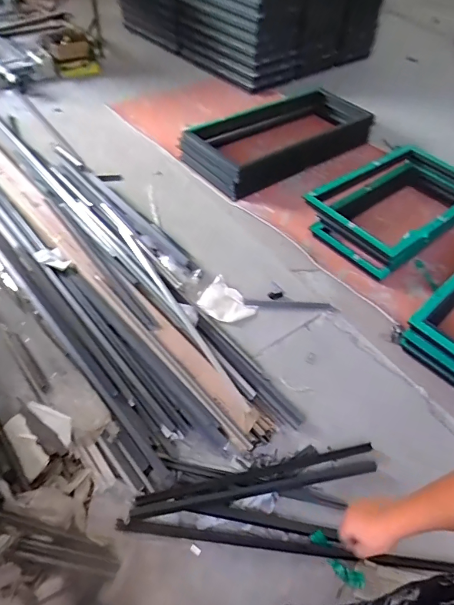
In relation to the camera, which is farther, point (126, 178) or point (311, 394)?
point (126, 178)

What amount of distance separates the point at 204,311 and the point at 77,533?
3.203ft

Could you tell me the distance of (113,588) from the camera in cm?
112.6

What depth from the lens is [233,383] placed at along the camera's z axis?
61.20 inches

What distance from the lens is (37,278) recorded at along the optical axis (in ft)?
6.100

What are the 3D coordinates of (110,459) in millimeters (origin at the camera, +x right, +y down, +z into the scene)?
(-400, 538, 1360)

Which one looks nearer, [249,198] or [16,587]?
[16,587]

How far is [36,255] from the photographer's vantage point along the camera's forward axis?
6.423 ft

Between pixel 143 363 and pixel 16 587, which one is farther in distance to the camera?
pixel 143 363

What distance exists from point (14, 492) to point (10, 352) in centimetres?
56.3

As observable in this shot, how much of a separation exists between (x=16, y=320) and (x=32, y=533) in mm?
861

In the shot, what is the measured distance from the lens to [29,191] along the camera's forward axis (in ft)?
7.422

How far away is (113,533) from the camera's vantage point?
1.203 meters

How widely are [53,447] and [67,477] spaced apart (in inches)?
4.25

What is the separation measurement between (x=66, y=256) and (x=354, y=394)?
1.477 meters

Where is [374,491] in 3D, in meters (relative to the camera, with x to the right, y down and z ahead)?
(0.504, 0.646, 1.351)

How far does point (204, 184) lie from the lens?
2.470 metres

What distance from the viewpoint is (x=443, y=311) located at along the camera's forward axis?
67.16 inches

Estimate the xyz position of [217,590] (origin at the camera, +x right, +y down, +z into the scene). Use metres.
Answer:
(-0.027, 0.841, 1.156)

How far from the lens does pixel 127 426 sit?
1424 mm

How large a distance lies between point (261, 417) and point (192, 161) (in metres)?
1.773

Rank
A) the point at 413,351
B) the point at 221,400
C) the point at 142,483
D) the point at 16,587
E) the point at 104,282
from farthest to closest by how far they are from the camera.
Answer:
the point at 104,282 > the point at 413,351 > the point at 221,400 > the point at 142,483 > the point at 16,587

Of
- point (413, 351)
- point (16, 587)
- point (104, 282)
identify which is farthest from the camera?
point (104, 282)
